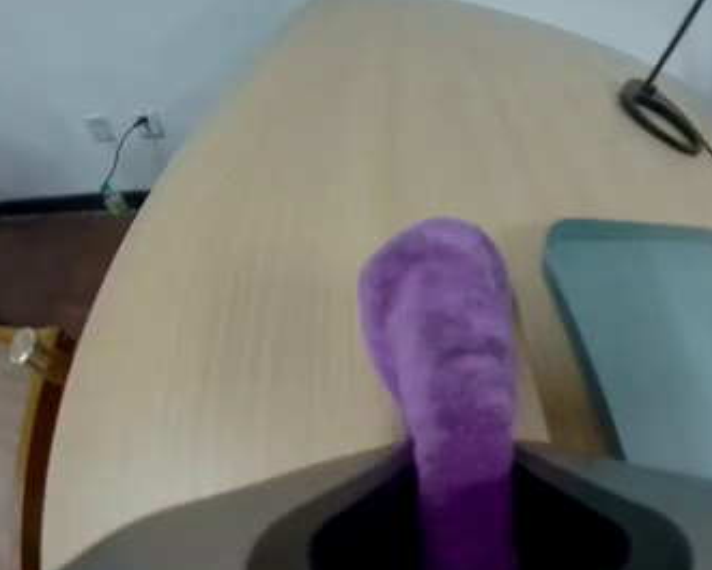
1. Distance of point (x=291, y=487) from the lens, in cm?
7.5 cm
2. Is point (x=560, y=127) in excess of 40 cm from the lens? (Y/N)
N
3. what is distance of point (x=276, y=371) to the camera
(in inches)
5.3 in
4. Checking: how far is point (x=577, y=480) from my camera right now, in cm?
6.1 cm
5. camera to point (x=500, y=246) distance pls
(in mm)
171 mm
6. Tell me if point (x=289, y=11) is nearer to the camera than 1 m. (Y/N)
Y
